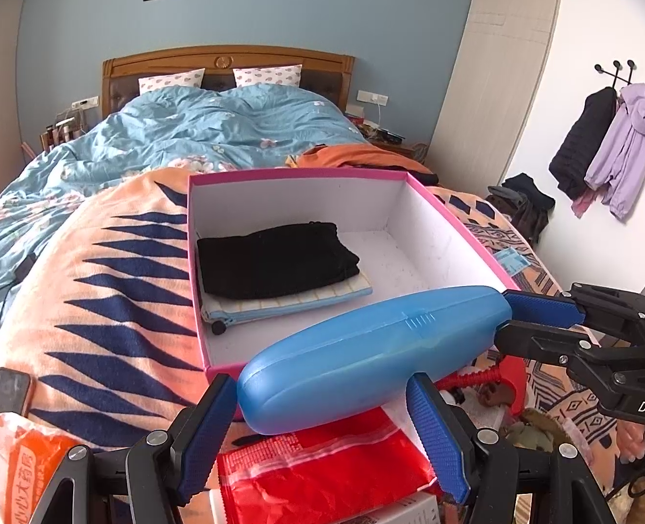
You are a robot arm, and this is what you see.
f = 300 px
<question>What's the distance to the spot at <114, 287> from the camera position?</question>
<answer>Approximately 28.3 centimeters.</answer>
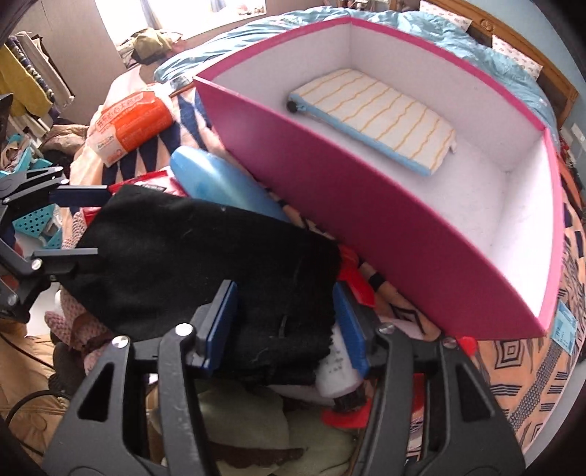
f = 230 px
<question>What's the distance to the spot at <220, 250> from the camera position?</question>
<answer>Approximately 12.7 centimeters.</answer>
